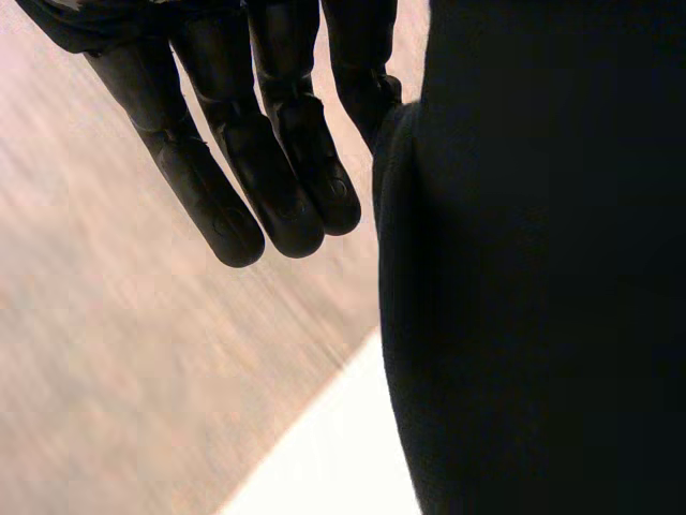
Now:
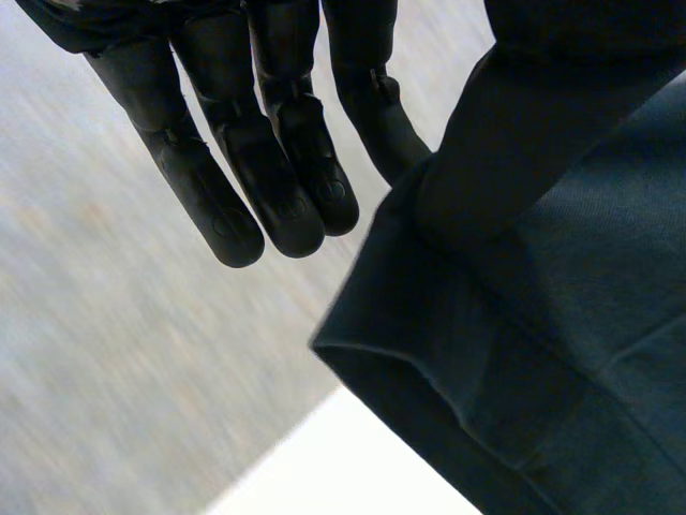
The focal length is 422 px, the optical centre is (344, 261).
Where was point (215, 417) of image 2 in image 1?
[149, 490]
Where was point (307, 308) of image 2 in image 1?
[241, 359]
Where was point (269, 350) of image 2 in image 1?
[204, 408]
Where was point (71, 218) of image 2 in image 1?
out of view
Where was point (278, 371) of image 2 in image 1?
[215, 430]
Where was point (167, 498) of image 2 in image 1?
out of view
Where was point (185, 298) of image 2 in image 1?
[105, 366]
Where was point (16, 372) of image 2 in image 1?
out of view
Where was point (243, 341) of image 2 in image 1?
[174, 403]
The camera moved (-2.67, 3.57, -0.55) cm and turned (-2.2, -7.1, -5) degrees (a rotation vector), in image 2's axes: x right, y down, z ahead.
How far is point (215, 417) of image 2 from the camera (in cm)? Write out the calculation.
Match in image 1: (149, 490)
Lens distortion: small
Corrected for the turn = (149, 490) rotated by (2.2, 7.1, 5) degrees = (195, 445)
Parallax in y = 445 - 417 = 28 px
Pixels from centre = 445 - 261 = 184 px
Depth = (focal length * move down - pixels from centre * move ahead) / parallax = (422 * 3.57 - 184 * (-0.55)) / 28 = (1506.54 - (-101.2)) / 28 = 1607.74 / 28 = 57.4 cm
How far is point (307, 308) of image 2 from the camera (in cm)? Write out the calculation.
Match in image 1: (241, 359)
Lens distortion: small
Corrected for the turn = (241, 359) rotated by (2.2, 7.1, 5) degrees = (288, 333)
Parallax in y = 333 - 308 = 25 px
Pixels from centre = 333 - 261 = 72 px
Depth = (focal length * move down - pixels from centre * move ahead) / parallax = (422 * 3.57 - 72 * (-0.55)) / 25 = (1506.54 - (-39.6)) / 25 = 1546.14 / 25 = 61.8 cm
